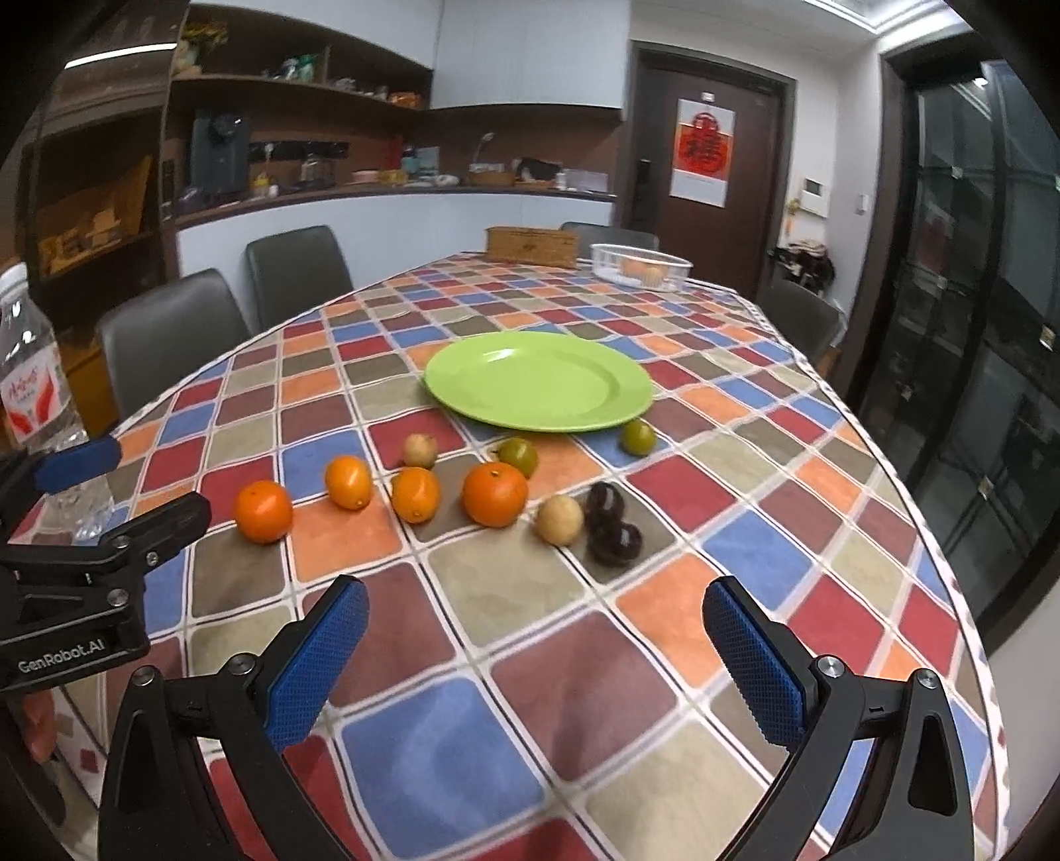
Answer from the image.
> Kindly provide the distance between the tan fruit at (x=561, y=518) and the green plate at (x=524, y=381).
8.2 inches
> How far is the green plate at (x=524, y=381) from where the picture was taken?
15.7 inches
> is the tan fruit at (x=561, y=518) over 2 inches wide
(Y/N)
N
> Pick the farther one: the white basket at (x=620, y=264) or the tan fruit at (x=561, y=518).
The white basket
